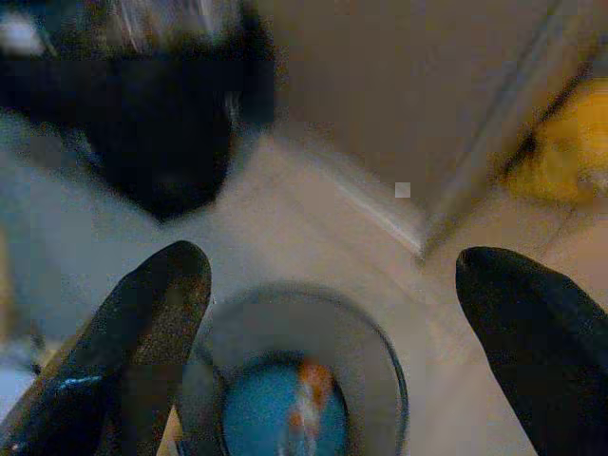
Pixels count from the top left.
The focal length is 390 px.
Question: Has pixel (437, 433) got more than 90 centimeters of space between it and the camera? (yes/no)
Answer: no

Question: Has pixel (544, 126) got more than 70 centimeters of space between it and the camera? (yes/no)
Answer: yes

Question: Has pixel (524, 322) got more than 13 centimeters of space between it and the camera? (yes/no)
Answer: no

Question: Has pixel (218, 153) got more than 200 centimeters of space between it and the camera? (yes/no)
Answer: no

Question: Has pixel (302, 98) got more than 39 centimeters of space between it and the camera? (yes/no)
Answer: yes

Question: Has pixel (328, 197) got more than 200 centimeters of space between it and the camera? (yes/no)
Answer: no

